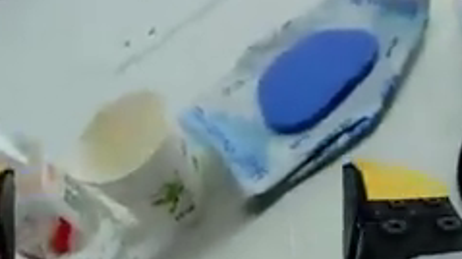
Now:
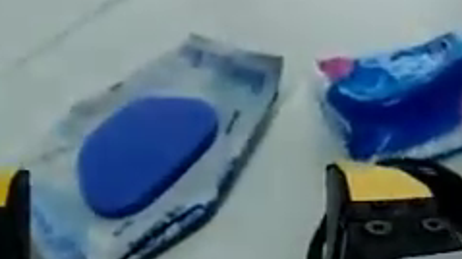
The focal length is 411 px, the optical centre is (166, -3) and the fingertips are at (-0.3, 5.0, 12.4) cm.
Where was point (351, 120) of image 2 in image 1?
out of view
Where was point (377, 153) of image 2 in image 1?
out of view
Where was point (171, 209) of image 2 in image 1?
[341, 122]
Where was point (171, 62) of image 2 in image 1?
[334, 1]
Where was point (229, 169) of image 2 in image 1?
[390, 84]
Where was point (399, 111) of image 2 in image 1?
out of view
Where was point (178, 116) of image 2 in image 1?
[343, 45]
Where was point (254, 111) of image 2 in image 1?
[409, 35]
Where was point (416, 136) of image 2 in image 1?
out of view
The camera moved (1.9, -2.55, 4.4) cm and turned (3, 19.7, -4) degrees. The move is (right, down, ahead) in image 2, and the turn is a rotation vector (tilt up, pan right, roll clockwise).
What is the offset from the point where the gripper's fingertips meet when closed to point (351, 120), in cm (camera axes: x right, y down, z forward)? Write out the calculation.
Same point in image 1: out of view, so can't triangulate
Depth by eye ~ 23.2 cm
Right of the camera ~ 11.6 cm
Down from the camera ~ 7.8 cm
From the fingertips = (right, down, depth) - fingertips = (11.6, 7.8, 23.2) - (-0.3, 5.0, 12.4) = (11.9, 2.8, 10.8) cm
Between the fingers? no
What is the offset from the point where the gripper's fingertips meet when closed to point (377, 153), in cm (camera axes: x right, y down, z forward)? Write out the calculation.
Same point in image 1: out of view, so can't triangulate
Depth by eye ~ 22.0 cm
Right of the camera ~ 13.2 cm
Down from the camera ~ 9.8 cm
From the fingertips = (right, down, depth) - fingertips = (13.2, 9.8, 22.0) - (-0.3, 5.0, 12.4) = (13.5, 4.8, 9.6) cm
Between the fingers? no
